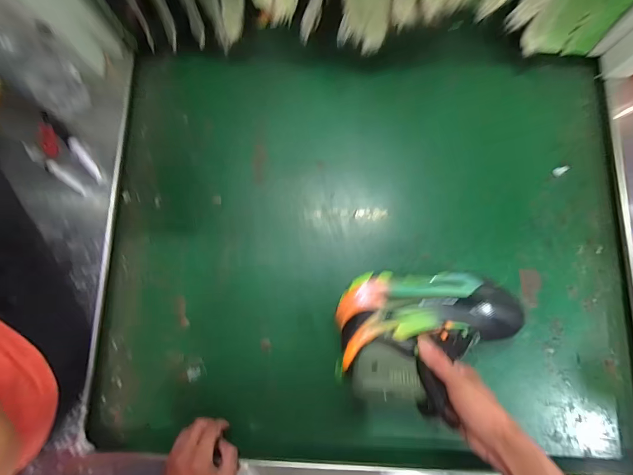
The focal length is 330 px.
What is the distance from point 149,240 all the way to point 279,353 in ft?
0.939

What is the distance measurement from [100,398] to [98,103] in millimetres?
482

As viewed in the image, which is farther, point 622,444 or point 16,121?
point 16,121

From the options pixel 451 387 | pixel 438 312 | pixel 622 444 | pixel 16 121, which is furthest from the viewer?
pixel 16 121

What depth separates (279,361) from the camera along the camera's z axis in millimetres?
522

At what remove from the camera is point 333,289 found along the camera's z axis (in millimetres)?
541

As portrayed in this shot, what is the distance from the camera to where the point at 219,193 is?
0.567 meters

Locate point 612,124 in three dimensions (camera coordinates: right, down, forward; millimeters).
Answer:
(468, -178, 524)

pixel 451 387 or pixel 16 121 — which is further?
pixel 16 121

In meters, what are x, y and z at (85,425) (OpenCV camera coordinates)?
(-0.332, 0.270, 0.478)

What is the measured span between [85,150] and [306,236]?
39.2 centimetres

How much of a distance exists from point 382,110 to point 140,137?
42.1cm

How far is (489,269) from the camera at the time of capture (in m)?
0.527

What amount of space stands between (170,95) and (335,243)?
391mm

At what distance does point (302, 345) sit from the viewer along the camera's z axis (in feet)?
1.725

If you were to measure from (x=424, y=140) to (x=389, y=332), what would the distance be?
0.342m

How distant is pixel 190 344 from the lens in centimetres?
51.9

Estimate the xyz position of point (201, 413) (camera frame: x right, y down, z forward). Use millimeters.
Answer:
(-173, 266, 502)

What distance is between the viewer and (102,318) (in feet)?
1.685

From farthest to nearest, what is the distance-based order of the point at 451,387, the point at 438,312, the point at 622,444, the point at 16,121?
1. the point at 16,121
2. the point at 622,444
3. the point at 438,312
4. the point at 451,387

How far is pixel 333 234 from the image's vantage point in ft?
1.800

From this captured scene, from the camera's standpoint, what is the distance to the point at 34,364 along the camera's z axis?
1.310 ft

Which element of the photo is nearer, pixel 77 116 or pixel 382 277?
pixel 382 277
